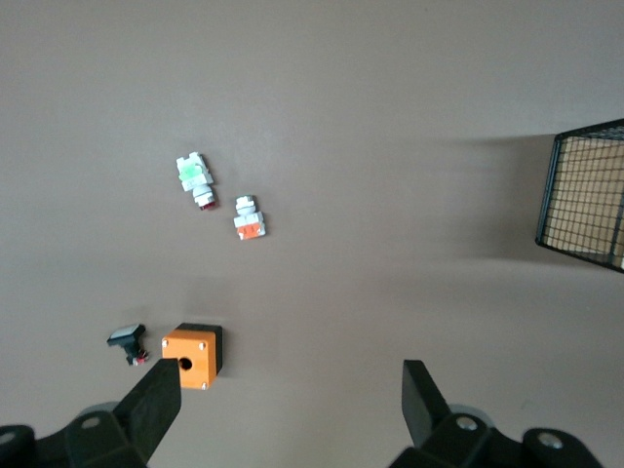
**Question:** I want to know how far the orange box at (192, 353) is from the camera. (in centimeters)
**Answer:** 55.9 centimeters.

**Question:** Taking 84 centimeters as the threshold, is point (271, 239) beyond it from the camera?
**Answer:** No.

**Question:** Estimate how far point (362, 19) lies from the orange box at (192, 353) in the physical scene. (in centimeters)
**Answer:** 53.8 centimeters.

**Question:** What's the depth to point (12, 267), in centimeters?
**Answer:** 63.4 centimeters.

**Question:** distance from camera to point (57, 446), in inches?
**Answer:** 4.0 inches.

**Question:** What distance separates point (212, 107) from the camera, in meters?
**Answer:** 0.560 meters.

